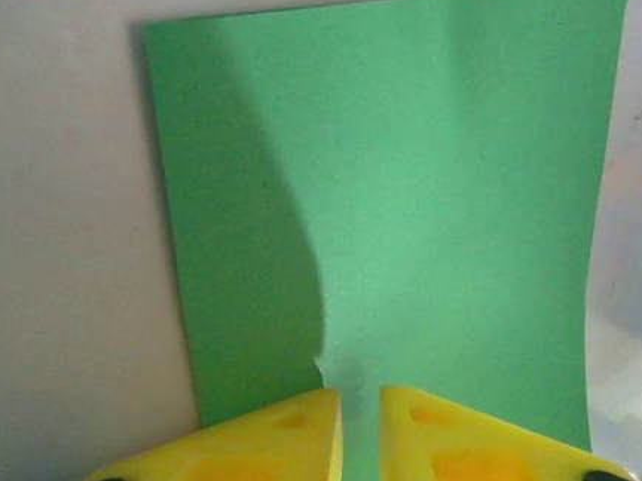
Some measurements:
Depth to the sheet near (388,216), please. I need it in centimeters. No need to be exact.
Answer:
Around 9 centimeters
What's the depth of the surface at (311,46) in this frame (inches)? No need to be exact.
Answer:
Around 3 inches
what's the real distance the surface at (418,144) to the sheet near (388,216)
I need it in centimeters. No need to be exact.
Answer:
Around 1 centimeter
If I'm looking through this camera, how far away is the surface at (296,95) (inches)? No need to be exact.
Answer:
Around 3 inches
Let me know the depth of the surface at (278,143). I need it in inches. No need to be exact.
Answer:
Around 3 inches
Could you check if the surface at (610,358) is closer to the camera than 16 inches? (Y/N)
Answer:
Y
